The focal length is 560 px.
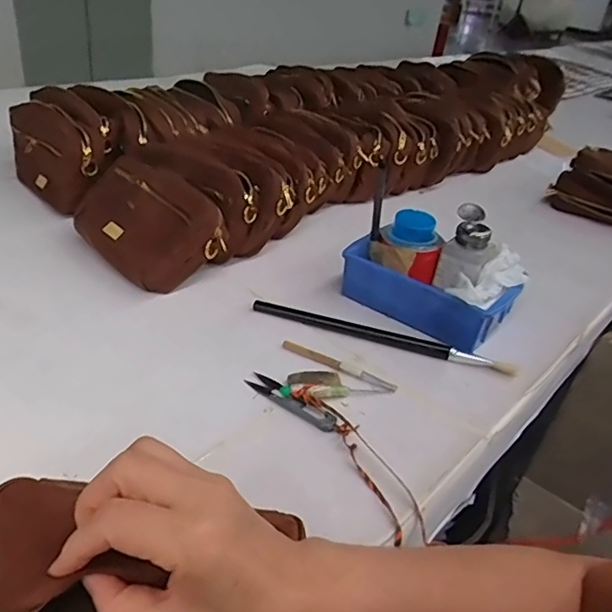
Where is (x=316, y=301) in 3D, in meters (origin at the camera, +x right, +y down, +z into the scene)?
(0.014, -0.006, 0.718)

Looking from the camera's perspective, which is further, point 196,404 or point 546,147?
point 546,147

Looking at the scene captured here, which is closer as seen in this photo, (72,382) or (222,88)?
(72,382)

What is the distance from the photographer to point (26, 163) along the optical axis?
862 mm

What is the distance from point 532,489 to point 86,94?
1.026 meters

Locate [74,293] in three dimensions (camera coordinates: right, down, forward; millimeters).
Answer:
(-270, -14, 649)

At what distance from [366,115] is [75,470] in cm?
82.9

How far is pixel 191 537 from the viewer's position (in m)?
0.240

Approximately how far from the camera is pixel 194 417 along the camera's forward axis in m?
0.502

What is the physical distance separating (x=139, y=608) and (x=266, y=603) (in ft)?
0.194

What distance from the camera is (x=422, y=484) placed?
47.2 centimetres

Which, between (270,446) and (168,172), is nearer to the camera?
(270,446)

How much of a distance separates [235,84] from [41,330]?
0.680 m

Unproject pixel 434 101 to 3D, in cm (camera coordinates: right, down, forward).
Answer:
(26.1, -41.4, 112.4)

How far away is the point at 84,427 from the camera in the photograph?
484mm

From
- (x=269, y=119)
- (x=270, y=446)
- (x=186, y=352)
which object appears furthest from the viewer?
(x=269, y=119)

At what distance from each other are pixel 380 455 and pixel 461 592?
0.523ft

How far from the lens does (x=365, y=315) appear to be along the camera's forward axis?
69.3 cm

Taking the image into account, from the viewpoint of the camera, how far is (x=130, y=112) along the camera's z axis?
0.862 meters

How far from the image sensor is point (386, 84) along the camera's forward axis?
1.428 meters

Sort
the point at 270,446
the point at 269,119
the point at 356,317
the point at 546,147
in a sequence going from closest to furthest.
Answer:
the point at 270,446
the point at 356,317
the point at 269,119
the point at 546,147

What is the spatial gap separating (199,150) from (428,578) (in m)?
0.626

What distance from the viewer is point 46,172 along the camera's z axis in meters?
0.829
